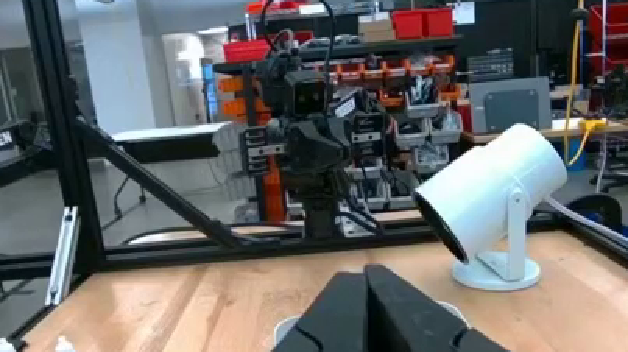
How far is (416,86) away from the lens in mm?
2230

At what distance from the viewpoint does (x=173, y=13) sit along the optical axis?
15.615 feet

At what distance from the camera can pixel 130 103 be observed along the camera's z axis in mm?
4789

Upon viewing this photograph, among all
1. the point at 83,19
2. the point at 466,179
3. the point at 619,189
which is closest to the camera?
the point at 466,179

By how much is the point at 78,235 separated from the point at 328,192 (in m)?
0.37

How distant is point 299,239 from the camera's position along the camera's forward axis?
0.78m

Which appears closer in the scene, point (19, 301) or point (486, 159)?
point (486, 159)

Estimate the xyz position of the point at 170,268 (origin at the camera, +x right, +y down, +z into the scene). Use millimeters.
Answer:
(-216, 140, 755)

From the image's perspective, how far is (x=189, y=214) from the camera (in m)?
0.75

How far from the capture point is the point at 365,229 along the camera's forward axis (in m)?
0.78

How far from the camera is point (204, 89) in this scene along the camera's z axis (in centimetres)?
483.1

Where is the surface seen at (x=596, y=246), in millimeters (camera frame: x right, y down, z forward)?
(380, 96, 674)

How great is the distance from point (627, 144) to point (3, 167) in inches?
159.06

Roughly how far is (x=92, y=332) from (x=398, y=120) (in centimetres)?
187.1

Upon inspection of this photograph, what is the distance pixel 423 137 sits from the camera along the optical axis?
2236 mm

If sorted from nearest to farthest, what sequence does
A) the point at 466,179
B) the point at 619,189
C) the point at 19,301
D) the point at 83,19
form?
the point at 466,179
the point at 19,301
the point at 619,189
the point at 83,19

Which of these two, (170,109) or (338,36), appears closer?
(338,36)

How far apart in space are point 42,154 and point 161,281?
389 millimetres

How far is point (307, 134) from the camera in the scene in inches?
22.61

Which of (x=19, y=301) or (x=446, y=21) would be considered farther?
(x=19, y=301)

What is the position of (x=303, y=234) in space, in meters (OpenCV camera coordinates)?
(-0.017, 0.092, 0.791)

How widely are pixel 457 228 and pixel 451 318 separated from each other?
491mm

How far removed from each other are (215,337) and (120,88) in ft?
15.36
